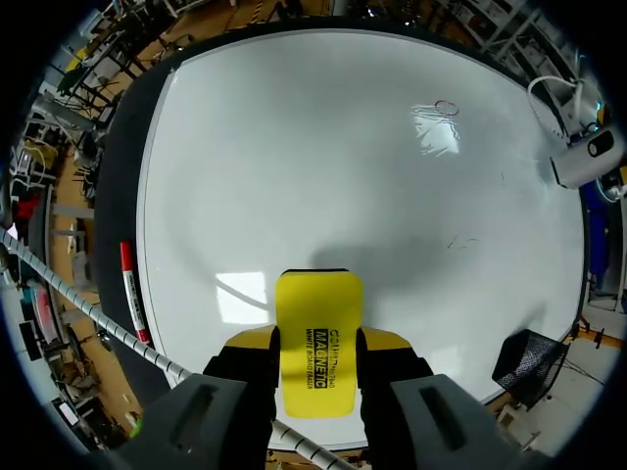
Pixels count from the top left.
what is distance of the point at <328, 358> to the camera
The depth is 9.7 centimetres.

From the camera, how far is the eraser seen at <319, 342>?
Depth: 9.8 centimetres.

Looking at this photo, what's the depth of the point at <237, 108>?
Approximately 17.9 centimetres.

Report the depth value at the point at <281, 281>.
Its depth is about 9.9 centimetres.

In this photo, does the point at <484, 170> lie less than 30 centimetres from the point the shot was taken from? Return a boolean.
true

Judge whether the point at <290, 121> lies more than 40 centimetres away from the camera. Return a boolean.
false

